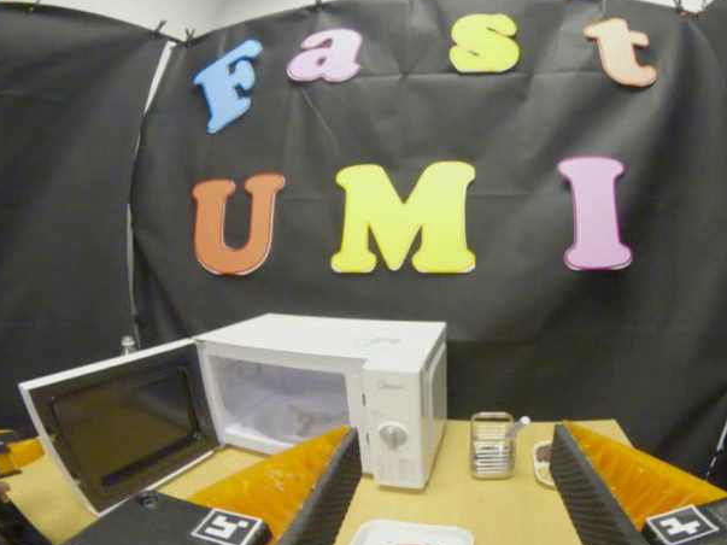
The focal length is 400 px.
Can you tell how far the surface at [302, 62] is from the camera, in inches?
Approx. 39.0 in
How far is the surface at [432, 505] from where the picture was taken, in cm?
Approx. 46.8 cm
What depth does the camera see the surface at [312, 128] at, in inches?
Approx. 38.6 in
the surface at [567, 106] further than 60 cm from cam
Yes
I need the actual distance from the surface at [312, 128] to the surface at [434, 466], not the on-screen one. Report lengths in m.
Approx. 0.944 m
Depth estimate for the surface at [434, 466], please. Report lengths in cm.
Approx. 58.9 cm
